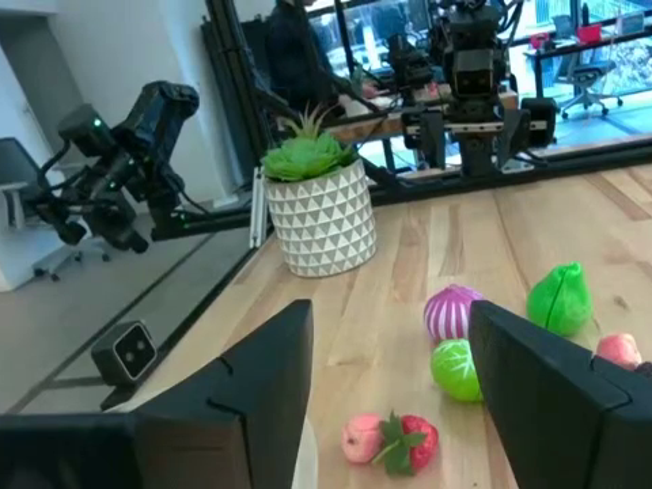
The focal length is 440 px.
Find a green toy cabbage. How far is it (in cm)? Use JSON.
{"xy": [454, 374], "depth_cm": 30.8}
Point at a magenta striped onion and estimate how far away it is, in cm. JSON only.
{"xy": [448, 306], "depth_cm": 37.4}
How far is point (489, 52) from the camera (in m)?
0.512
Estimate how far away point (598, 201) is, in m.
0.594
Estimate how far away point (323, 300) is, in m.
0.506
